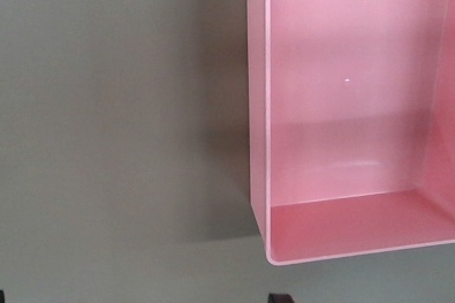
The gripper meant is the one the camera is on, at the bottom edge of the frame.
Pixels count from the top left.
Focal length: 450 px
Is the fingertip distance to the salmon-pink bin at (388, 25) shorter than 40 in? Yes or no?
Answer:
Yes.
